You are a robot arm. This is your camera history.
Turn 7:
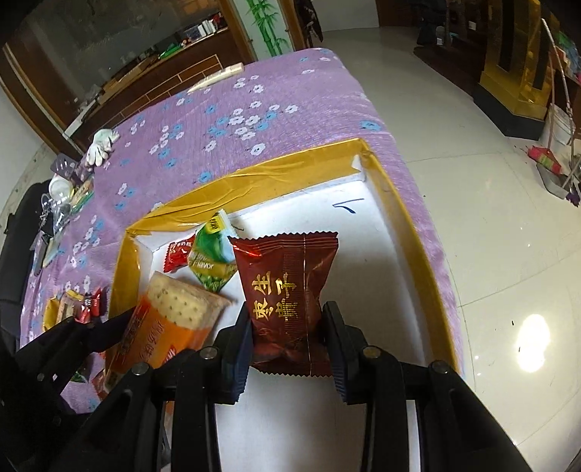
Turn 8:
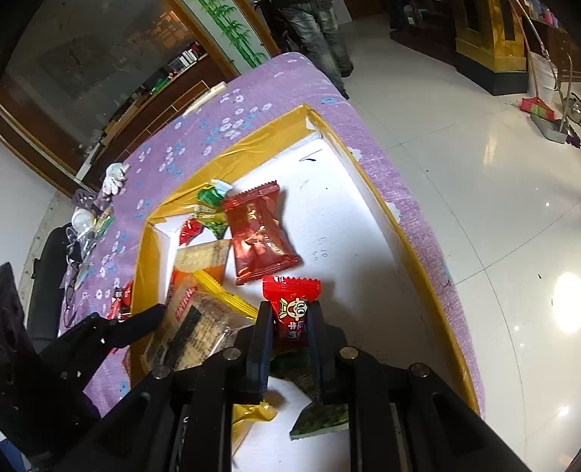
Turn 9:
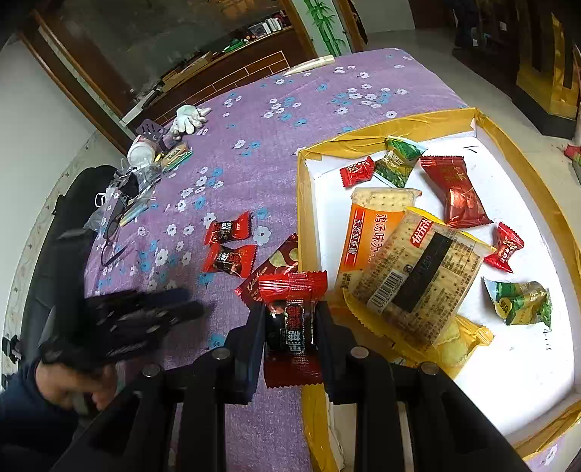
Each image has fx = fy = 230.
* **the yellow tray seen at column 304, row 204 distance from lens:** 8.7 inches
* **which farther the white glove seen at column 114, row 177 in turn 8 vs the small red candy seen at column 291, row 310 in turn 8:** the white glove
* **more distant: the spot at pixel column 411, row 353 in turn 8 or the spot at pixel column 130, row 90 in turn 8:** the spot at pixel column 130, row 90 in turn 8
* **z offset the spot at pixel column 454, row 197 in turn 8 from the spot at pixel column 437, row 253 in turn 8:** 29.5 inches
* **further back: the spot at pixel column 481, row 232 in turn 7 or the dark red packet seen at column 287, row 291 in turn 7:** the spot at pixel column 481, row 232 in turn 7
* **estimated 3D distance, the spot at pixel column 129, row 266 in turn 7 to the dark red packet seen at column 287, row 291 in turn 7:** 7.0 inches
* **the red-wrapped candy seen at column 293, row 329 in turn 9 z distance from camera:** 4.4 inches
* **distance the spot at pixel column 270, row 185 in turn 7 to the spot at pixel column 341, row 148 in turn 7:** 2.4 inches
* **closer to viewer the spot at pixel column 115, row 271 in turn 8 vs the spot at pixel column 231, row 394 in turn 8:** the spot at pixel column 231, row 394 in turn 8
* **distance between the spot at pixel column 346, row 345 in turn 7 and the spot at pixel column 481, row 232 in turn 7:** 46.4 inches
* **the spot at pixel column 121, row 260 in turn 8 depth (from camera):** 12.9 inches
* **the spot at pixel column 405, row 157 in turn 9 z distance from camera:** 8.0 inches
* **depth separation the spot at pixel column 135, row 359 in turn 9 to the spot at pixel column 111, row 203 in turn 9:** 12.2 inches
